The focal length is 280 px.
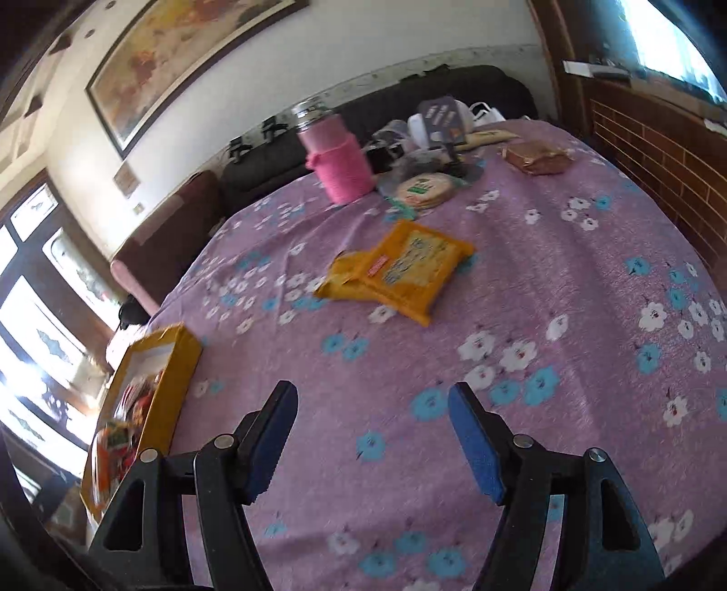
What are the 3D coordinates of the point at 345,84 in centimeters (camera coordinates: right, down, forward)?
(-14.2, -127.4, 117.6)

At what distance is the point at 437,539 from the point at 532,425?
0.09 metres

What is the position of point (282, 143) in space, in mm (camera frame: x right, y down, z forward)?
(-491, -939, 1292)

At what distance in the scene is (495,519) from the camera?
111 millimetres

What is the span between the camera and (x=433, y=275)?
8.87 inches

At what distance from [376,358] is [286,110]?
1715 millimetres

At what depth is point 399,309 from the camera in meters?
0.23

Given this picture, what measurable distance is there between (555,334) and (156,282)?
1609 millimetres

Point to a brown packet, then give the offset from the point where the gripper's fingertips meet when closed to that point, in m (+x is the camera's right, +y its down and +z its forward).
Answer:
[536, 157], offset (0.211, -0.234, 0.141)

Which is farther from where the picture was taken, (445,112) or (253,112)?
(253,112)

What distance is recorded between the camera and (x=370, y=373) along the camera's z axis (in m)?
0.21

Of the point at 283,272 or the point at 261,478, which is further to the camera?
the point at 283,272

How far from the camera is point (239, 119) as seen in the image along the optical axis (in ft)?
4.31

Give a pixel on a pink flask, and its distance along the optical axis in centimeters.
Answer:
[341,159], 36.9 centimeters

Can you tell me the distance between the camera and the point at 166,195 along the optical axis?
1.70 metres

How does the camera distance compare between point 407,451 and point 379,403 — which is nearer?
point 407,451

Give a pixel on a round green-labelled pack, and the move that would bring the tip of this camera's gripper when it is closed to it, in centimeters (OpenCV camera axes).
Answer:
(425, 189), offset (7.0, -19.8, 20.7)

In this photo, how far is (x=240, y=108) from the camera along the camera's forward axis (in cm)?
125.6

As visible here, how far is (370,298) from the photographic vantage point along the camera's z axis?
0.26m

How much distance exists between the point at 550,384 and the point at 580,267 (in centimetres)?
10.9
